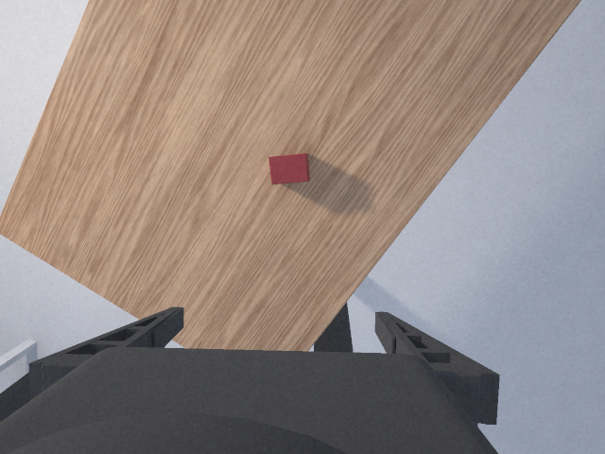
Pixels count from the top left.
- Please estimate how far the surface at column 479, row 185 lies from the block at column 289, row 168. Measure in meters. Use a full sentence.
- The Euclidean distance from the surface at column 479, row 185 to the block at column 289, row 168 measures 1.07m.
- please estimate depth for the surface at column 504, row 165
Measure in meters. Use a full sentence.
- The surface at column 504, row 165 is at a depth of 1.22m.
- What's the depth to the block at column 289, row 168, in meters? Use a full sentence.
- The block at column 289, row 168 appears at a camera distance of 0.42m.
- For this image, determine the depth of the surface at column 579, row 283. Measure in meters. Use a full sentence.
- The z-distance from the camera to the surface at column 579, row 283 is 1.30m.
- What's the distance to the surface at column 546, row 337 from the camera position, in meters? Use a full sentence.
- The distance between the lens and the surface at column 546, row 337 is 1.36m.
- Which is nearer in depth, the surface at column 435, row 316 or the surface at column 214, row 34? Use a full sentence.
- Looking at the surface at column 435, row 316 and the surface at column 214, row 34, what sits nearer the lens is the surface at column 214, row 34.
